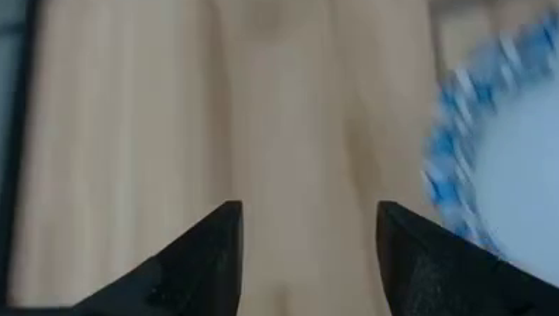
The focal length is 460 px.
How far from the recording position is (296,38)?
446 millimetres

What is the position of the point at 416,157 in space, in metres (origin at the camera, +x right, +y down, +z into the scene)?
(0.112, -0.001, 0.374)

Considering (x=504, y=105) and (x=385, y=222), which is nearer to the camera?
(x=385, y=222)

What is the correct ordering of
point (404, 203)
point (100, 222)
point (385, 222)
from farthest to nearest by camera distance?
1. point (100, 222)
2. point (404, 203)
3. point (385, 222)

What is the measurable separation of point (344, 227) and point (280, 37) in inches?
7.88

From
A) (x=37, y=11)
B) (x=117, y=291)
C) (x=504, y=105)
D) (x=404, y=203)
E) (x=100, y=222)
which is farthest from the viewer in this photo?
(x=37, y=11)

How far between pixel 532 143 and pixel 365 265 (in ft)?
0.513

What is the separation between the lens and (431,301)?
0.257 ft

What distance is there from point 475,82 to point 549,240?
0.333 ft

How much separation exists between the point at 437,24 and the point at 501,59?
0.522 ft

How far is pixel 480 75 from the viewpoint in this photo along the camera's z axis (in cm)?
25.5

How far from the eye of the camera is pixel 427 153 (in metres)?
0.254

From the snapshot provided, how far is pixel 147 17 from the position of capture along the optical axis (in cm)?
52.9

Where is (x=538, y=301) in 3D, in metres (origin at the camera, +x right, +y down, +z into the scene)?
(0.035, 0.019, 0.062)

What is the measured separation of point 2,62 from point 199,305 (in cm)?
238.4

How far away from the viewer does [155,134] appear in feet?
1.555

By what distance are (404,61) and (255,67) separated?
5.71 inches

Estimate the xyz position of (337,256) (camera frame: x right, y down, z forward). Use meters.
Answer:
(0.047, 0.079, 0.374)

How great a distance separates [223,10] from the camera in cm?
49.0

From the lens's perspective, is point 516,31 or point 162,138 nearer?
point 516,31

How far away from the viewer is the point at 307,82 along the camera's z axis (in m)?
0.429

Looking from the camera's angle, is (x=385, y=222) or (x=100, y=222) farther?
(x=100, y=222)

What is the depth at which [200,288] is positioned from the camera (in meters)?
0.066
